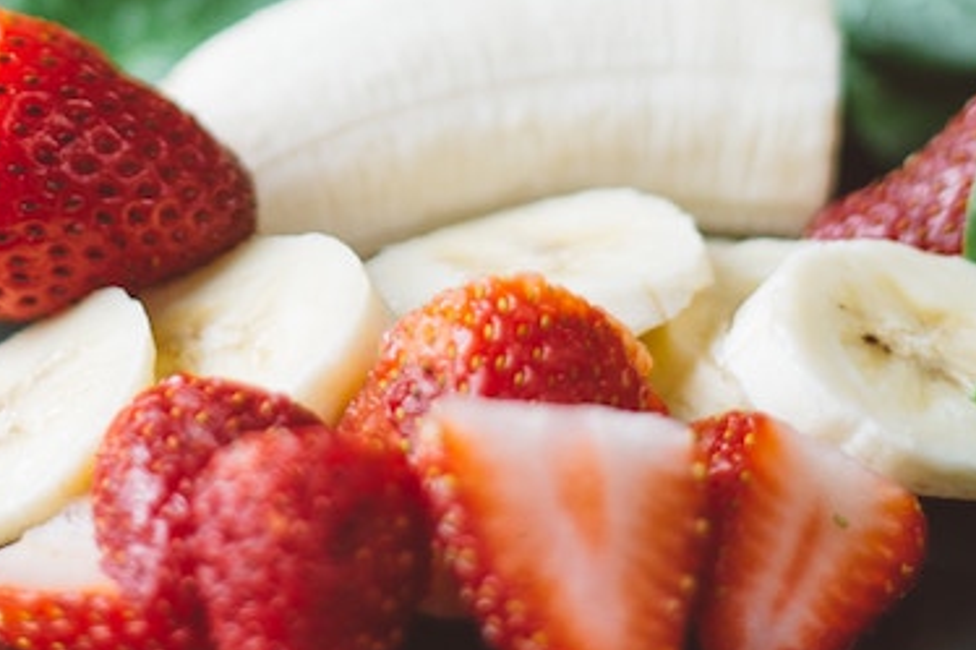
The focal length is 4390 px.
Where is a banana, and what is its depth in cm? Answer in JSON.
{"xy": [536, 84], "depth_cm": 48.1}
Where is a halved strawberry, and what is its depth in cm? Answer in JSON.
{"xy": [53, 178], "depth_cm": 44.8}
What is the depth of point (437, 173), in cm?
47.8
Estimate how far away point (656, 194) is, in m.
0.478
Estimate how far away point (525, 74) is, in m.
0.482
